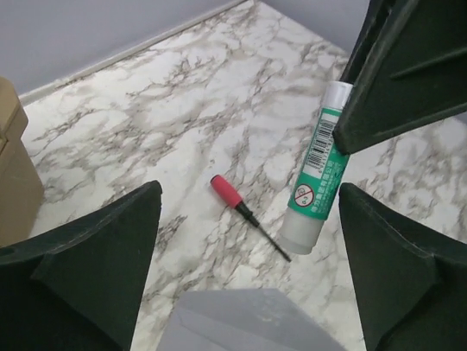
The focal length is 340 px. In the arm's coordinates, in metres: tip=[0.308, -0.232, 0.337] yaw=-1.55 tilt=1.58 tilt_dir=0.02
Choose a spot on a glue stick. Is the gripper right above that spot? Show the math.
Glue stick: pixel (315, 190)
Going straight down, the gripper lands at: (213, 341)
Offset right in the image ≈ 0.028 m
Offset up in the image ≈ -0.002 m
Image right, in the arm's axes = (cos(yaw), sin(yaw)) = (cos(-1.55), sin(-1.55)) = (0.021, -1.000)
Image up, in the arm's axes = (-sin(yaw), cos(yaw)) = (1.000, 0.021)
Move = offset right · image right + offset up · image up = 0.028 · (0.021, -1.000) + (-0.002) · (1.000, 0.021) = (-0.001, -0.028) m
New position = tip + move = (0.308, -0.232) + (-0.001, -0.028) = (0.307, -0.260) m
Distance to move = √((-0.001)² + (-0.028)²) = 0.028 m
Lined up (within 0.02 m)? 0.028 ≥ 0.02, so no
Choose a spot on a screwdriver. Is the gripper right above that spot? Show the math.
Screwdriver: pixel (223, 187)
Going straight down, the gripper lands at: (213, 341)
Offset right in the image ≈ -0.005 m (measured parallel to the ground, though from here the point appears right of the landing spot)
Offset up in the image ≈ 0.197 m
Image right, in the arm's axes = (cos(yaw), sin(yaw)) = (cos(-1.55), sin(-1.55)) = (0.021, -1.000)
Image up, in the arm's axes = (-sin(yaw), cos(yaw)) = (1.000, 0.021)
Move = offset right · image right + offset up · image up = -0.005 · (0.021, -1.000) + 0.197 · (1.000, 0.021) = (0.197, 0.009) m
New position = tip + move = (0.308, -0.232) + (0.197, 0.009) = (0.505, -0.223) m
Distance to move = √(0.197² + 0.009²) = 0.197 m
Lined up (within 0.02 m)? 0.197 ≥ 0.02, so no
